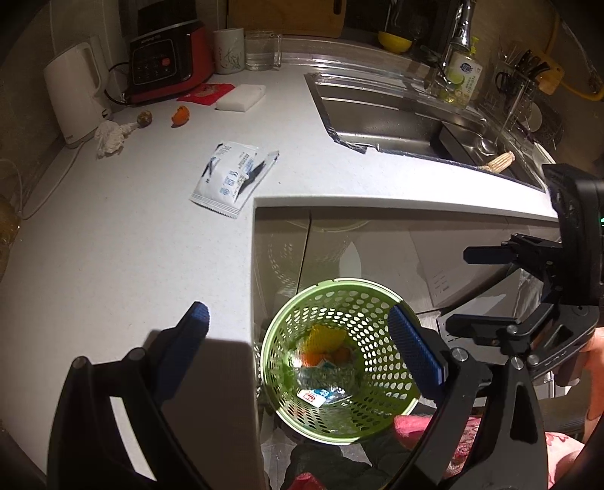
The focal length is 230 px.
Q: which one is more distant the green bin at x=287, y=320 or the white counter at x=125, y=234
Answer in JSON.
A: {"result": "green bin"}
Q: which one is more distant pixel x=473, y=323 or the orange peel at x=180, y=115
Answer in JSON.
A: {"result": "orange peel at x=180, y=115"}
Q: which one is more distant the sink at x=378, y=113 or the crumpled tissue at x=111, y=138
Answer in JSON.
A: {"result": "sink"}
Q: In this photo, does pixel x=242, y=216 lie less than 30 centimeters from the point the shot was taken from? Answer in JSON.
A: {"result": true}
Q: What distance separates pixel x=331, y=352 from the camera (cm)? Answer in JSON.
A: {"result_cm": 51.8}
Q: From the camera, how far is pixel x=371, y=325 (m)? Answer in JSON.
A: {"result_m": 0.447}
